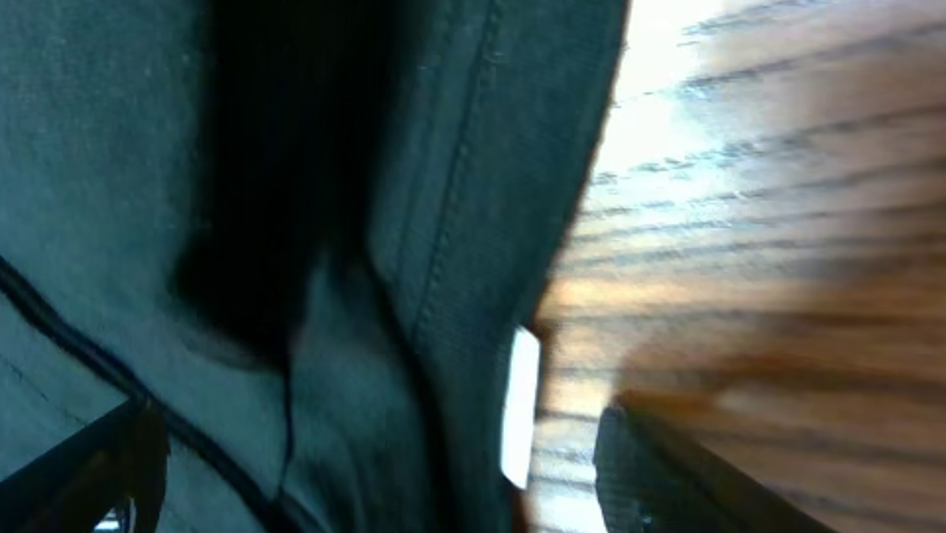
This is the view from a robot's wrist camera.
1. Distance, please: fingertips to the small white tag.
roughly 27 millimetres
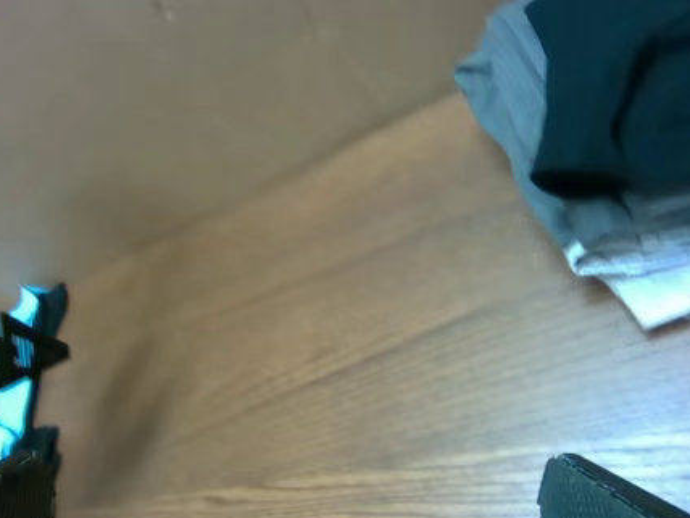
2. Distance, please: fingertips to the grey garment near 602,225.
roughly 310 millimetres
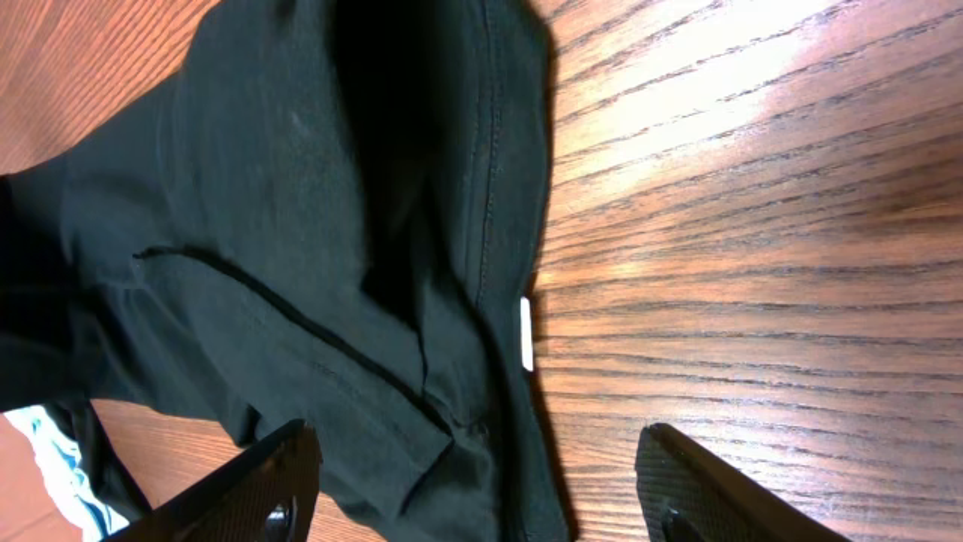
3. Distance, please: fingertips to the small white tag.
roughly 77 millimetres
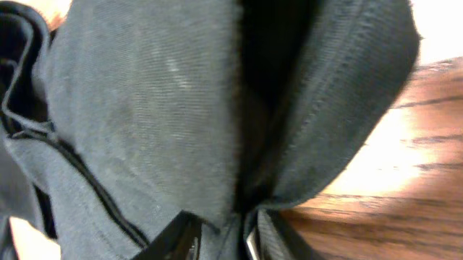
4. Distance, please: fingertips to the black garment near 193,108.
roughly 46 millimetres
